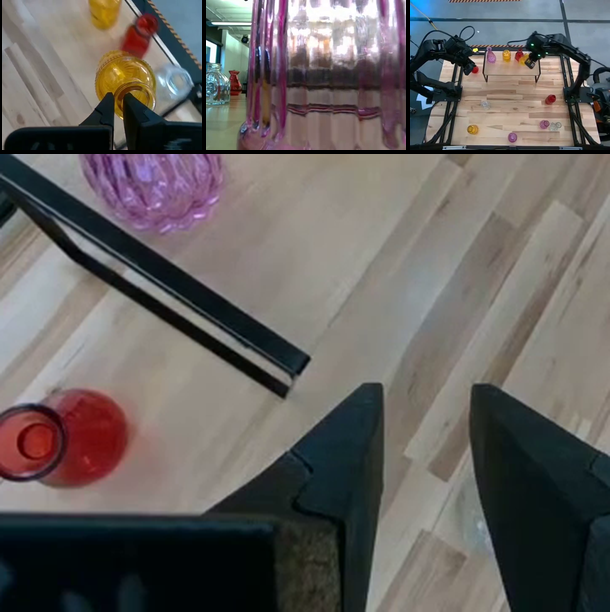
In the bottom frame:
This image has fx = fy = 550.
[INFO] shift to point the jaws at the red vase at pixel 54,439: left by 20.1cm and down by 12.0cm
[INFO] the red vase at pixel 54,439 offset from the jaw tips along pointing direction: 17.2cm
